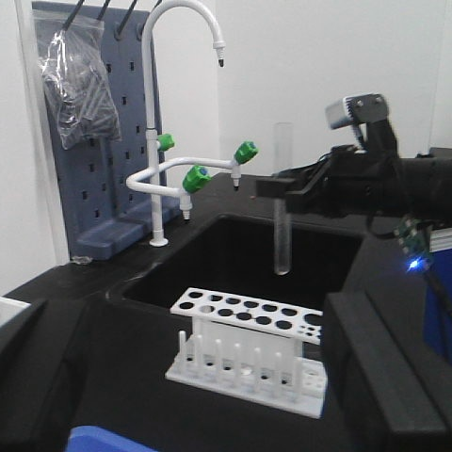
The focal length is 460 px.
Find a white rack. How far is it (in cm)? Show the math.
Position in the image: (242, 352)
Edges: (238, 397), (259, 298)
Span in the image = sqrt((259 - 238)^2 + (397 - 298)^2) = 101 px
Physical span ≈ 13.6 cm
Depth = focal length * physical span / span in the image = 460 * 13.6 / 101 = 61.9 cm
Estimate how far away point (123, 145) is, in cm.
116.8
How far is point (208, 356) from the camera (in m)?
0.66
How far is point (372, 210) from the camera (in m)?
0.45
